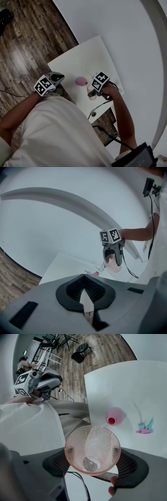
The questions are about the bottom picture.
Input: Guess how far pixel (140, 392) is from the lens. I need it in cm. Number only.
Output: 17.1
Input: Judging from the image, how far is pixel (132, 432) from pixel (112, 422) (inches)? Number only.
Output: 7.7
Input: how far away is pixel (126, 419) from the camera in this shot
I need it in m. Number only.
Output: 0.234
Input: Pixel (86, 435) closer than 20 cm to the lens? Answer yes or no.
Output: yes
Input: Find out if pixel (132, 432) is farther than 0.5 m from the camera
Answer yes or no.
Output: no
